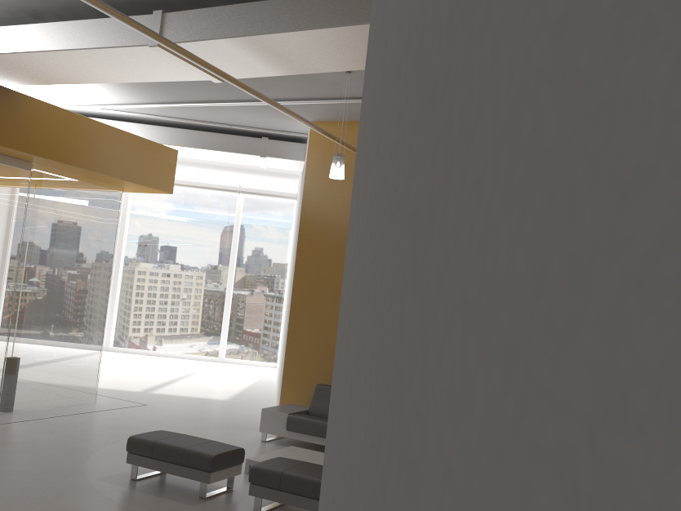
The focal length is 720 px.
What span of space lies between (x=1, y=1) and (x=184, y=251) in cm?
1161

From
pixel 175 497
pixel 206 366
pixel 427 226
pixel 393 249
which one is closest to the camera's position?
pixel 427 226

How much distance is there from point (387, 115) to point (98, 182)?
9511mm

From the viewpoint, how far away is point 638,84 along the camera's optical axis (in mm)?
486

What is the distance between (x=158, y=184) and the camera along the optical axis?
36.1 feet

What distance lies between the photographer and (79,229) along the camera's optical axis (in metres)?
10.3

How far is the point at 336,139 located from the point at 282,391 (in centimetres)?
397

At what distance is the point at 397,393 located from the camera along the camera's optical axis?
4.10 ft

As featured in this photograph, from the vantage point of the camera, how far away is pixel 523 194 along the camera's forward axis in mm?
698

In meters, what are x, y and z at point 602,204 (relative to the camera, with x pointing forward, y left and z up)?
(0.52, -0.19, 0.04)

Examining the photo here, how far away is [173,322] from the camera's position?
1832 cm

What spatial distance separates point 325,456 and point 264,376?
1422cm

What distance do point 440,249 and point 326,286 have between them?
9323 mm

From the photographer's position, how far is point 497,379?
0.72 meters

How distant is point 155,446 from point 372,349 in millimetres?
5765

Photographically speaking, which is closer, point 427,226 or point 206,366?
point 427,226

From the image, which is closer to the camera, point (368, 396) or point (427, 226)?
point (427, 226)

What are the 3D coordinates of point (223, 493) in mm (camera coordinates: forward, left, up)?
(6863, 1107, -2246)

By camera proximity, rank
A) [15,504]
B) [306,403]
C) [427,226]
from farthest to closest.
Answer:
1. [306,403]
2. [15,504]
3. [427,226]

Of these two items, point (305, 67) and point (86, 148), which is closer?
point (305, 67)

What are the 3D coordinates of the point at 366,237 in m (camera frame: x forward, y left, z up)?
(1.97, -0.07, 0.05)

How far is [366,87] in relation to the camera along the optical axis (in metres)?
2.45

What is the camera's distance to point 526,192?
0.69 meters
